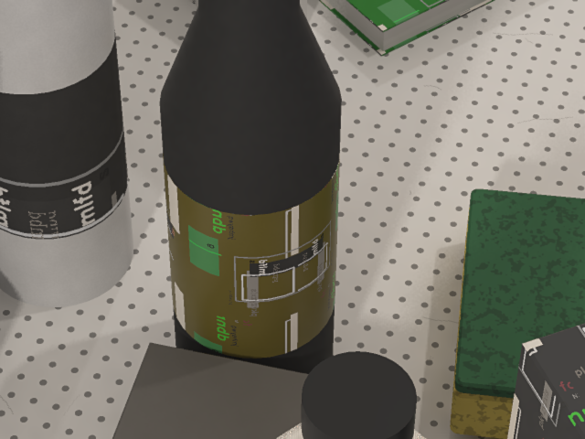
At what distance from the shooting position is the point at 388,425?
0.466m

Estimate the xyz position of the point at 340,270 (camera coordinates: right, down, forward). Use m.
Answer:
(0.019, 0.020, 0.732)

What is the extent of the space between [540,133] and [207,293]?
216mm

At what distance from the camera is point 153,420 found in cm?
62.5

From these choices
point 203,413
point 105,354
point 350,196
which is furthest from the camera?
point 350,196

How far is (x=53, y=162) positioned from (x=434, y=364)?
166 millimetres

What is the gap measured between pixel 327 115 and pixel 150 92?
0.229 meters

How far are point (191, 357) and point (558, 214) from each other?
6.40 inches

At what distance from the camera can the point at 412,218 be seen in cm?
75.2

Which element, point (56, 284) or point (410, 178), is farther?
point (410, 178)

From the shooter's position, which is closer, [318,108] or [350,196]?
[318,108]

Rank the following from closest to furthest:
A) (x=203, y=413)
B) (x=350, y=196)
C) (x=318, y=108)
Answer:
(x=318, y=108), (x=203, y=413), (x=350, y=196)

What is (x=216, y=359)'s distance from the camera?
643 millimetres

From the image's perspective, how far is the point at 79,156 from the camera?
663mm

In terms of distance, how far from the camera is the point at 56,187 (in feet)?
2.195

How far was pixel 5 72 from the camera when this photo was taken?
627 millimetres

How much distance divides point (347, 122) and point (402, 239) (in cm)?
7.2

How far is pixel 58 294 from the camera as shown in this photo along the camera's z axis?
2.339 feet

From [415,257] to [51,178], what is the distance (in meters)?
0.158

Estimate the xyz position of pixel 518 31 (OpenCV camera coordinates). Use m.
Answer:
(0.103, -0.086, 0.831)

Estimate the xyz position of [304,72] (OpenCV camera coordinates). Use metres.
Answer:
(0.004, -0.046, 0.573)

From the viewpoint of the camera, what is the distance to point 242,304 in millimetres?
629

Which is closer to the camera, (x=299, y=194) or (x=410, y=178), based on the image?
(x=299, y=194)
